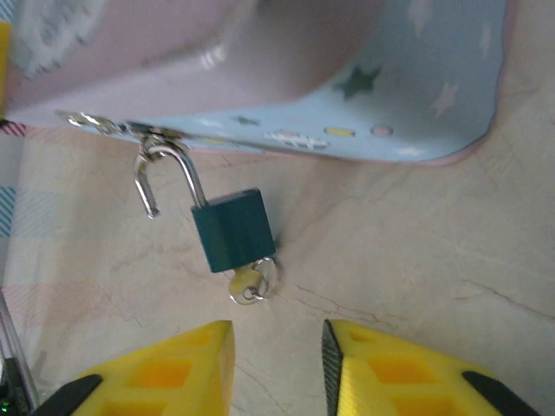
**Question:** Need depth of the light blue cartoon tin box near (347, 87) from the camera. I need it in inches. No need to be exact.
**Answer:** Maybe 2 in.

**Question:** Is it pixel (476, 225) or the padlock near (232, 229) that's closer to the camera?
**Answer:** I'd say pixel (476, 225).

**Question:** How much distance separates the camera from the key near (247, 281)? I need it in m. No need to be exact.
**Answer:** It's 0.13 m away.

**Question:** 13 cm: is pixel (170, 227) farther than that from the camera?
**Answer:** Yes.

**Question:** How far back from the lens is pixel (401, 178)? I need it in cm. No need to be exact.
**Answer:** Pixel (401, 178) sits about 10 cm away.

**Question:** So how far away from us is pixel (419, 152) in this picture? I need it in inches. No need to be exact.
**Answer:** Around 3 in.

